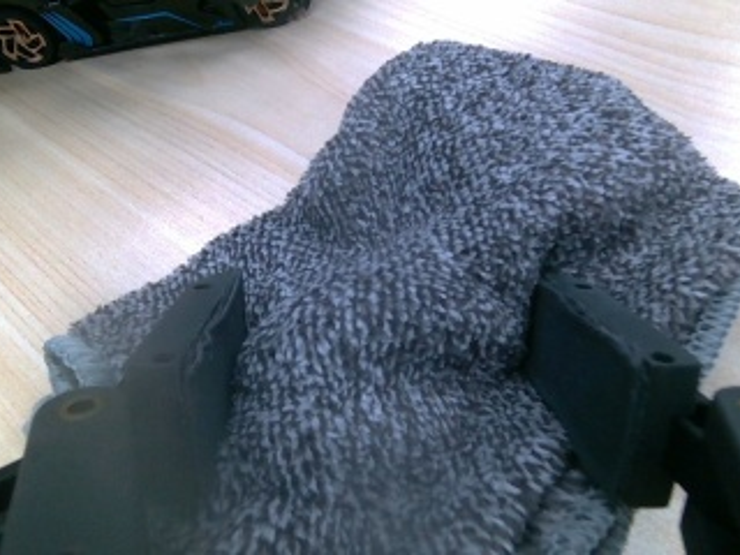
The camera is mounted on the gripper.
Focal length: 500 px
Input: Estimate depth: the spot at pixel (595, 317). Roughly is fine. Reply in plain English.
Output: From where the picture was taken, the spot at pixel (595, 317) is about 3 inches away.
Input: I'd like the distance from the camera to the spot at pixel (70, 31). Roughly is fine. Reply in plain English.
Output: From the viewpoint of this photo, the spot at pixel (70, 31) is 7 inches away.
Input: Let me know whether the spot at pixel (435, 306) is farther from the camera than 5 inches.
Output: no
